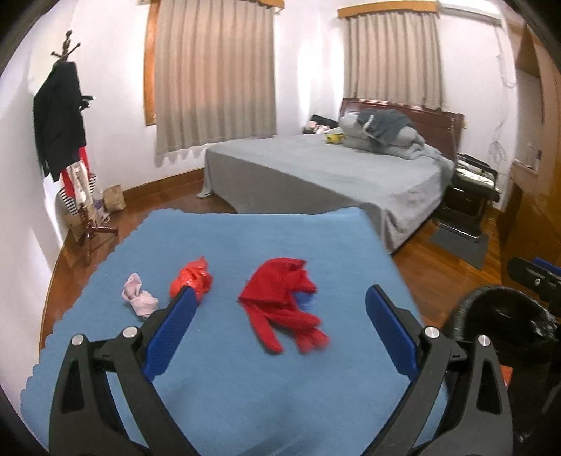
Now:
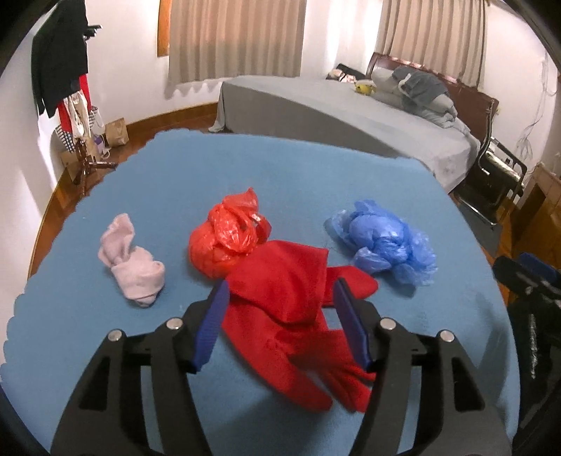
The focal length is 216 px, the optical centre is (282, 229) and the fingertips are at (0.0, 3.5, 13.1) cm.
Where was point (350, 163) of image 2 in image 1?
[285, 226]
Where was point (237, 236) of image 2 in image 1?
[192, 283]
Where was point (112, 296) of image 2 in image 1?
[128, 317]
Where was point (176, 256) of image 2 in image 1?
[164, 294]
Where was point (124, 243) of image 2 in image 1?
[136, 288]
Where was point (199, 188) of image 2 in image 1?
[178, 256]
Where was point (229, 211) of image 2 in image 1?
[188, 270]
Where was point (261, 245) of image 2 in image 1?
[206, 288]
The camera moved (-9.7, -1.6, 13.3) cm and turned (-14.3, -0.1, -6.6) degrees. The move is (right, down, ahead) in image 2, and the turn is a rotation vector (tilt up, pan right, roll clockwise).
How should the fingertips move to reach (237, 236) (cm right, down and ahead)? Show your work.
Match in image 1: (192, 283)
Lens distortion: too large to triangulate
Depth by eye ≈ 15.0 cm
Right of the camera = (x - centre x) · depth / focal length = (237 - 282) · 15.0 / 216 = -3.1 cm
Down from the camera = (y - centre y) · depth / focal length = (236 - 229) · 15.0 / 216 = 0.5 cm
From the fingertips = (right, down, depth) - fingertips = (-3.1, 0.5, 15.0) - (0.0, 3.5, 13.1) = (-3.1, -3.0, 1.9) cm
Between the fingers? no
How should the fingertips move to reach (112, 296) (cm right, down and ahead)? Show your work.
Match in image 1: (128, 317)
Lens distortion: too large to triangulate
Depth by eye ≈ 13.7 cm
Right of the camera ≈ -14.7 cm
Down from the camera ≈ 5.8 cm
From the fingertips = (right, down, depth) - fingertips = (-14.7, 5.8, 13.7) - (0.0, 3.5, 13.1) = (-14.7, 2.3, 0.6) cm
Between the fingers? no
